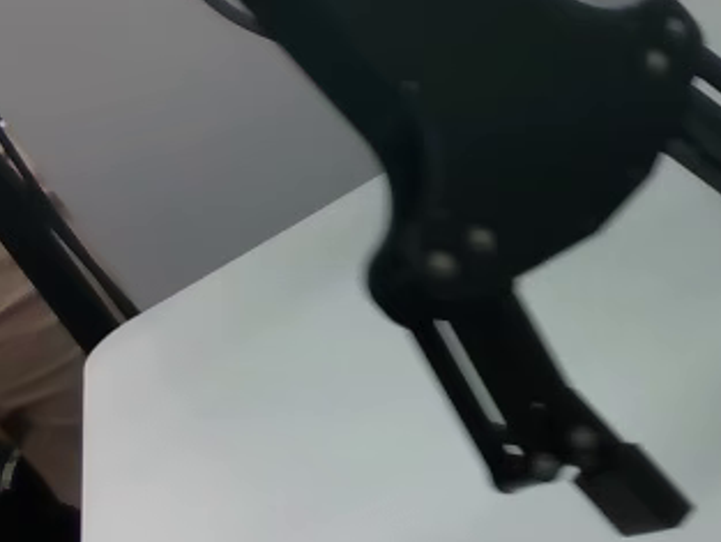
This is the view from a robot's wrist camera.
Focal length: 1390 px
> Is the surface at (712, 10) at less than 1300 mm from the camera? Return JSON.
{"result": true}
> Of the surface at (90, 503) and the surface at (302, 95), which has the smaller depth? Return JSON.
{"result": "surface at (90, 503)"}
> what is distance of the surface at (669, 342) to the camera
Answer in mm. Return JSON.
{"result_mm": 476}
> Estimate how far from the lens the surface at (646, 446) is. Answer in mm. Return JSON.
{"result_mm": 436}
> please estimate depth for the surface at (100, 197)
Answer in mm. Return JSON.
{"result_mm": 878}
> Give me the depth of the surface at (551, 282). Answer in mm. Return JSON.
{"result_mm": 554}
> What's the as-the-crow-flies distance from the surface at (100, 197) to the surface at (551, 282), in mm? Return JSON.
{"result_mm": 402}
